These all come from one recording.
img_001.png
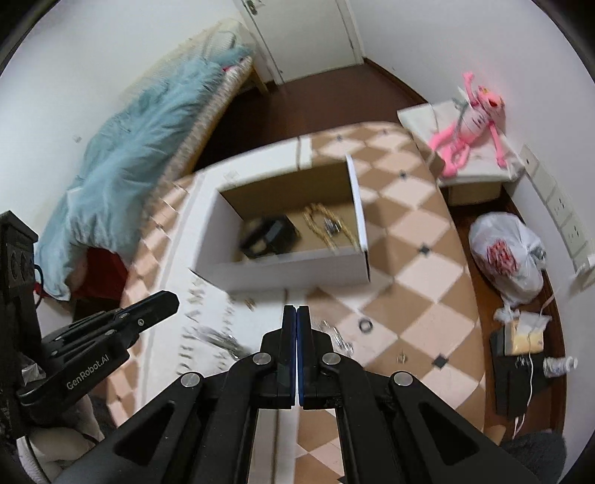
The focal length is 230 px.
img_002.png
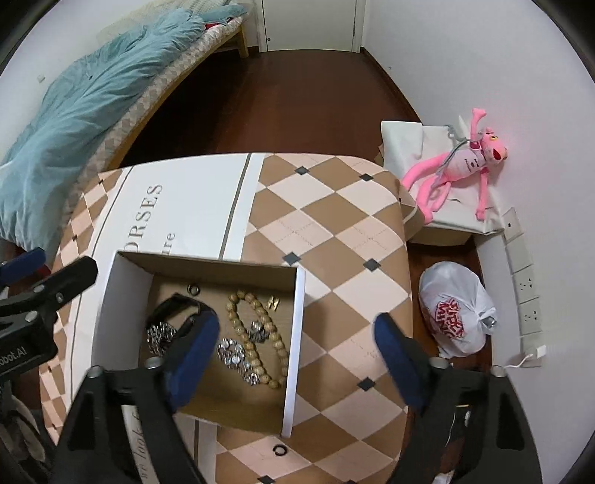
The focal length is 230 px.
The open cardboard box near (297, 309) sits 14.4 centimeters from the camera.
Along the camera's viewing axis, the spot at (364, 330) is 20.2 centimeters out.
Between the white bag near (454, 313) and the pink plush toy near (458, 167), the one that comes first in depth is the white bag.
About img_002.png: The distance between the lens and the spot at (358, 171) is 28.8 centimeters.
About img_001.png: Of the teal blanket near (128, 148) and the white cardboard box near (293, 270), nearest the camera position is the white cardboard box.
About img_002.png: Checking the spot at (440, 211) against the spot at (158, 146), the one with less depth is the spot at (440, 211).
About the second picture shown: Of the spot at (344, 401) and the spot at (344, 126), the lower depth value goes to the spot at (344, 401).
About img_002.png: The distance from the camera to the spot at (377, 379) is 17.9 centimeters.
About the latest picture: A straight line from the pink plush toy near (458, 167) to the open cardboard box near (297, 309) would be 67.5 centimeters long.
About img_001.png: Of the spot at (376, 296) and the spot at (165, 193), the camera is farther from the spot at (165, 193).
